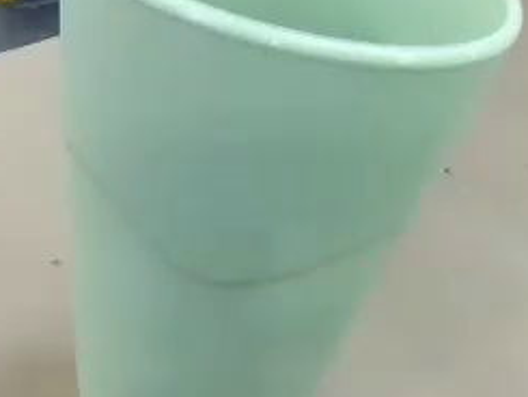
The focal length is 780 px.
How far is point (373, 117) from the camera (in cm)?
11.9
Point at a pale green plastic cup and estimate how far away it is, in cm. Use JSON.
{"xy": [242, 182], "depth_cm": 12.7}
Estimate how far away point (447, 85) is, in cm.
12.0
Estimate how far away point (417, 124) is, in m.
0.124
